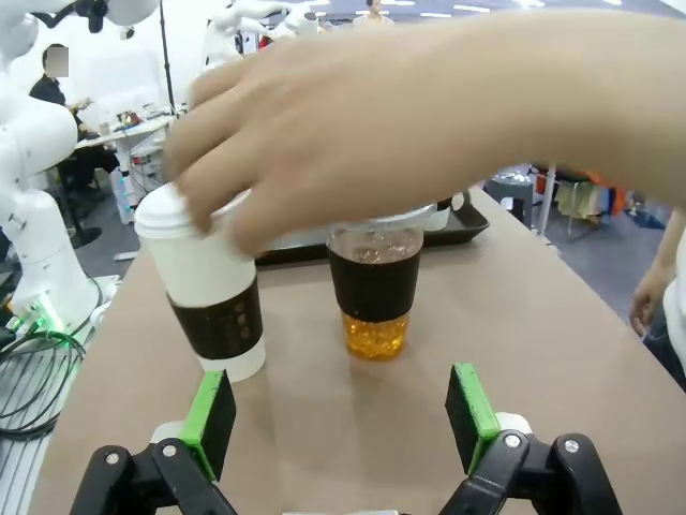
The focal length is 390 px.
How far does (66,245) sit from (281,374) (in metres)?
0.525

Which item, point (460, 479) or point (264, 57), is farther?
point (460, 479)

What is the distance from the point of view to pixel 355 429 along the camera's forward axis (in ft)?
0.917

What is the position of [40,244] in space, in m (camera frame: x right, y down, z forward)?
(-0.515, -0.039, 0.514)

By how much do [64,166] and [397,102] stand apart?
10.797 feet

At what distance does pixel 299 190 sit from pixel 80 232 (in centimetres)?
321.9

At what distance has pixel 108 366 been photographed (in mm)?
338

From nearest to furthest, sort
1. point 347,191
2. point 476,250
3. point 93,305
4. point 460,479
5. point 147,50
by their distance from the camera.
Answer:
point 347,191 < point 460,479 < point 476,250 < point 93,305 < point 147,50

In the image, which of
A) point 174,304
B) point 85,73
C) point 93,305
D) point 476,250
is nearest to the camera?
point 174,304

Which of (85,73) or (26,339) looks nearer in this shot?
(26,339)

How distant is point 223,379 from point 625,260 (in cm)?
272.5

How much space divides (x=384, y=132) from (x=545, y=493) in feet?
0.364

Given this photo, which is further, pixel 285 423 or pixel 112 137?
pixel 112 137

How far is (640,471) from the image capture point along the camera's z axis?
0.205m

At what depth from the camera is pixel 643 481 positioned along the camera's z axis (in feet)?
0.648

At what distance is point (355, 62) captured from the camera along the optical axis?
0.366ft

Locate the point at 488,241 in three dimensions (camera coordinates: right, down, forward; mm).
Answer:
(202, -36, 519)

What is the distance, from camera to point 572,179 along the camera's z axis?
2.283m

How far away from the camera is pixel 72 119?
52.4 cm

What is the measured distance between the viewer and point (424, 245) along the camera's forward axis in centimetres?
50.7

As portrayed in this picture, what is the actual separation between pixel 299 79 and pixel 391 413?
252 millimetres

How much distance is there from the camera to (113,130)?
1.860 m

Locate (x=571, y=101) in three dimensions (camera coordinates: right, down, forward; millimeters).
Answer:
(60, -44, 84)
